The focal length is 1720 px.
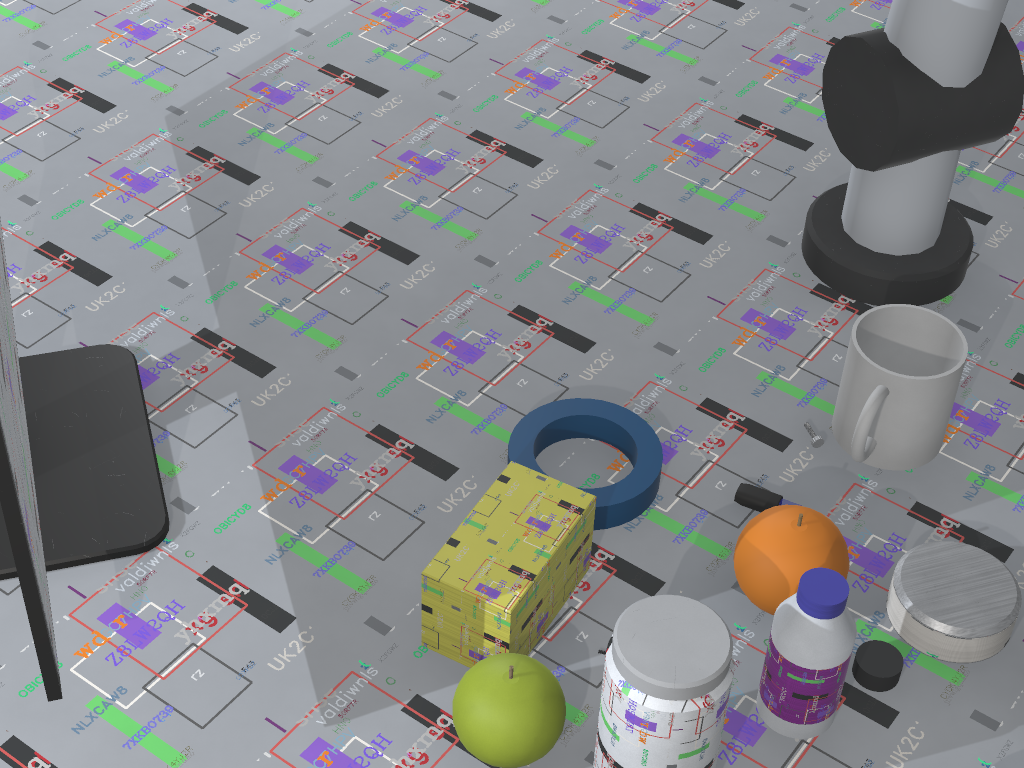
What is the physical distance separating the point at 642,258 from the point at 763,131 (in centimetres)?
23.2

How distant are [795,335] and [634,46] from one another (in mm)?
447

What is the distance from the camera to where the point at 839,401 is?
128.7 centimetres

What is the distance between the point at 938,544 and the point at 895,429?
0.107m

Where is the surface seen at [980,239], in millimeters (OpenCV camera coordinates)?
(406, -125, 1494)

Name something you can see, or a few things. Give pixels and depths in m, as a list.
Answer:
- bottle (807,656): 1.043 m
- cap (877,666): 1.123 m

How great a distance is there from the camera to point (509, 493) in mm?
1146

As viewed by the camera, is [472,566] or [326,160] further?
[326,160]

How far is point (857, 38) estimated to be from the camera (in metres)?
1.317

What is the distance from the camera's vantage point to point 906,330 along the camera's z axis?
1.292 metres

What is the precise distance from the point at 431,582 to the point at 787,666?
8.98 inches

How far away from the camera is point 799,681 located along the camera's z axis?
3.478ft

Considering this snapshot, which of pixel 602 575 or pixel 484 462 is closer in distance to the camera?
pixel 602 575

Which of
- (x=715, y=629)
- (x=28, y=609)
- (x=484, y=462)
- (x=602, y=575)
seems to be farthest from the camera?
(x=484, y=462)

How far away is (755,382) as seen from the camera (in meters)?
1.347

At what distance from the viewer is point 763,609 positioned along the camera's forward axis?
115.4cm

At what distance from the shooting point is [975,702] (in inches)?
44.23

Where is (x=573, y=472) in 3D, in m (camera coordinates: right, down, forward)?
(0.045, 0.065, 1.267)
